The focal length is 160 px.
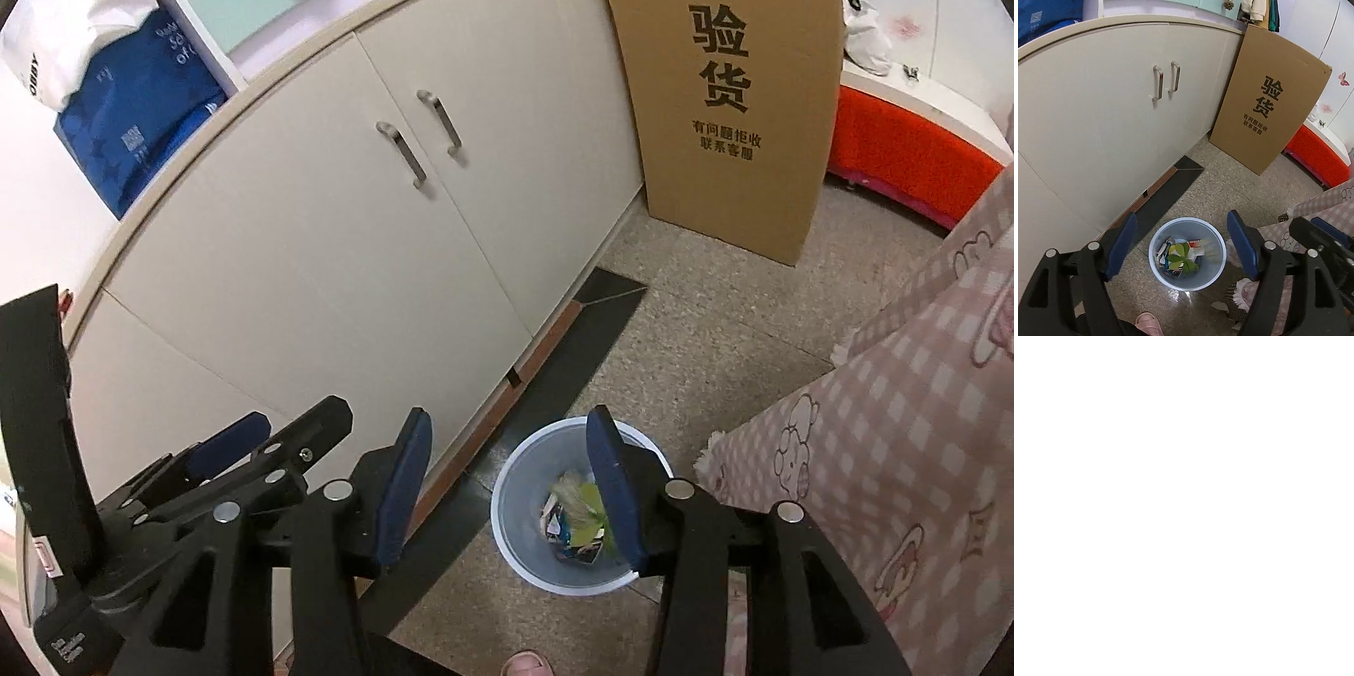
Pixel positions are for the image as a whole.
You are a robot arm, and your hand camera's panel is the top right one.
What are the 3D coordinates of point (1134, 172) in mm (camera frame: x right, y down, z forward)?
(-184, 15, 549)

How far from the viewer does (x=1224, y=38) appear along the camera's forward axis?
0.453m

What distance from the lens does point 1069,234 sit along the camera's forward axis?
382 mm

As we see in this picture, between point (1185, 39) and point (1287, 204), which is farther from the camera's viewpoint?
point (1287, 204)

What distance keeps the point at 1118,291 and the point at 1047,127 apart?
68.6 cm

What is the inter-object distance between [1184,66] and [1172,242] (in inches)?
25.19

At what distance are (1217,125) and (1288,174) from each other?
0.677 m

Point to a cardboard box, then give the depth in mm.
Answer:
(1269, 109), 684 mm

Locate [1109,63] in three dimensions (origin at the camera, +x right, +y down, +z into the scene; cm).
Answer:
(-13.7, -19.1, 21.9)

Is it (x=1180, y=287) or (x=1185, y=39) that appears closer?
(x=1185, y=39)

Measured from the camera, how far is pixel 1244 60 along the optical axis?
1.953 ft

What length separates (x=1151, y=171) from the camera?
26.39 inches

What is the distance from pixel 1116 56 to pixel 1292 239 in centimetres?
51.7

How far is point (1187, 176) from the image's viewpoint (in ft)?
2.951

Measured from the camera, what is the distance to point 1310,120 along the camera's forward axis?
896 mm

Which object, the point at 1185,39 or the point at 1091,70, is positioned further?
the point at 1185,39

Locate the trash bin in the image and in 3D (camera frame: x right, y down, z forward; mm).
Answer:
[1153, 261], at (-94, 275, 405)

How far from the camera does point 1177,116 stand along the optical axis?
0.564 meters

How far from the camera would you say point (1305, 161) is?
102.7cm
